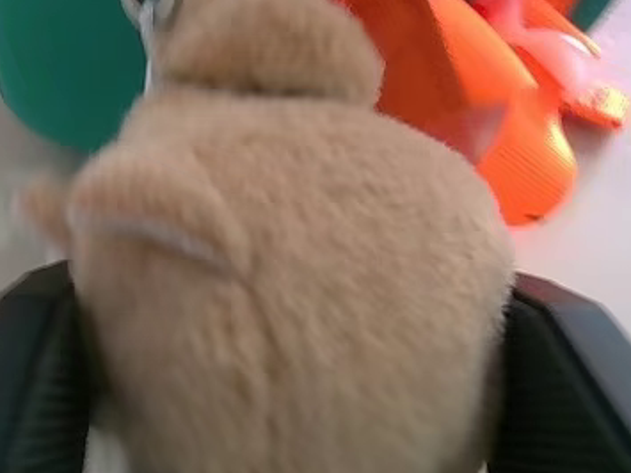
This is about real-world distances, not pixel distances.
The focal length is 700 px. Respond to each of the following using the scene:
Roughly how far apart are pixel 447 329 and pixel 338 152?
2.4cm

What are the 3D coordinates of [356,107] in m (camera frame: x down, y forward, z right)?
(-0.017, 0.093, 0.005)

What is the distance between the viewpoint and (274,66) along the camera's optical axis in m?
0.090

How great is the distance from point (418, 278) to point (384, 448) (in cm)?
1.8

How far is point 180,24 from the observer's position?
9.5 cm

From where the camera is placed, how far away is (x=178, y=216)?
72 millimetres

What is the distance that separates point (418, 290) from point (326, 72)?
32 mm

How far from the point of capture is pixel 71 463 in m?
0.072

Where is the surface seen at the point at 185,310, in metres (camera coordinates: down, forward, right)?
(0.008, 0.072, -0.014)

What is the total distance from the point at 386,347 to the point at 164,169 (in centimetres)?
3.0

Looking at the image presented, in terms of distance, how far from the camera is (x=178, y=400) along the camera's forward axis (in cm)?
7.2

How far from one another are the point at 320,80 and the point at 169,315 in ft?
0.123

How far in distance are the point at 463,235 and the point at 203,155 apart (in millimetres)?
31

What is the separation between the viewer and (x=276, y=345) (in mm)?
71

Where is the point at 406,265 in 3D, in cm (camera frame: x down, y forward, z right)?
(0.3, 7.8, 1.0)

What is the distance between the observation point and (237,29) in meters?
0.089

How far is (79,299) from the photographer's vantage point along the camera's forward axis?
8.0 cm

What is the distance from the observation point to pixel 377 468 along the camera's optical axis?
0.243 ft
